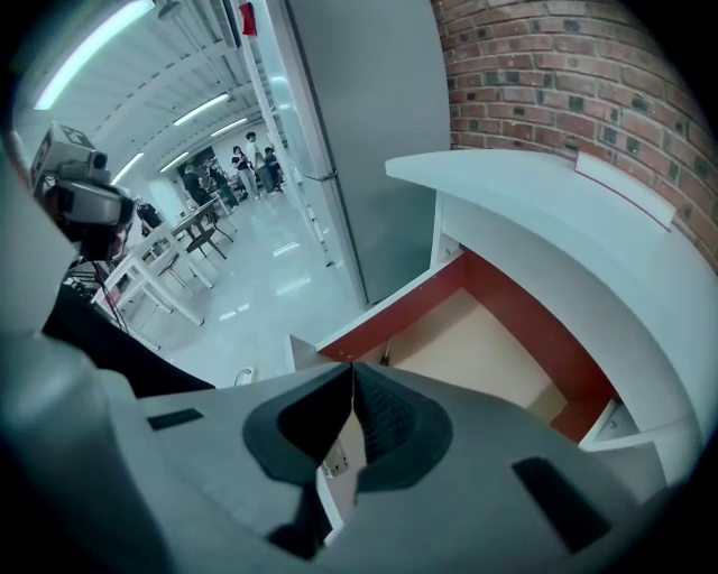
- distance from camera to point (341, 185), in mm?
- roughly 482 mm
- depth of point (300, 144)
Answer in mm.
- roughly 429 mm
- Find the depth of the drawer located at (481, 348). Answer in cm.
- roughly 22.7 cm
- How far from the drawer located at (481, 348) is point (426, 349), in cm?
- roughly 9.2 cm
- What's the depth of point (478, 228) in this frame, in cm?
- roughly 14.3 cm
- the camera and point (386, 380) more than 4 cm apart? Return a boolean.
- true
